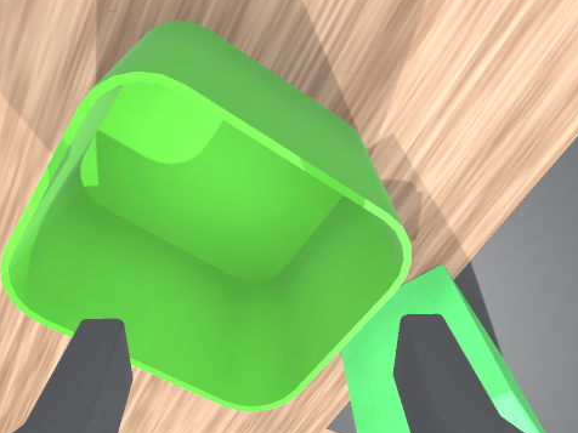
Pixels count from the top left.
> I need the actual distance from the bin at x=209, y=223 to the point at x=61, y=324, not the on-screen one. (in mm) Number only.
77
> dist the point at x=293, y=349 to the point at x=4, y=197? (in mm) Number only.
127
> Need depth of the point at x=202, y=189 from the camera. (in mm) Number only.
211
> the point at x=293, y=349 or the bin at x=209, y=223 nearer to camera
point at x=293, y=349
